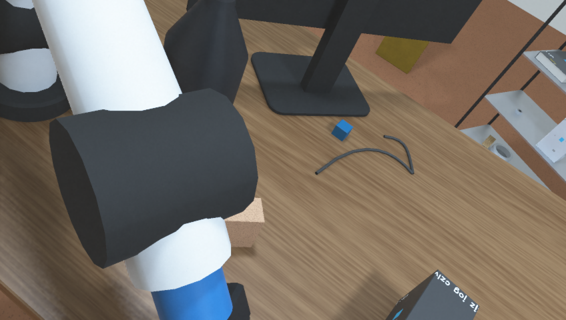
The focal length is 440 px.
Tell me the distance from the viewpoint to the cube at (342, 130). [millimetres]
784 millimeters, roughly.
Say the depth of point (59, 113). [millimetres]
625 millimeters, roughly.
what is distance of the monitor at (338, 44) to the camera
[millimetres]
768 millimeters.
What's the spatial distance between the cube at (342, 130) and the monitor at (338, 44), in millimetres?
It's about 150 millimeters.
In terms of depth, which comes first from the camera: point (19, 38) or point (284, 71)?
Point (19, 38) is closer.
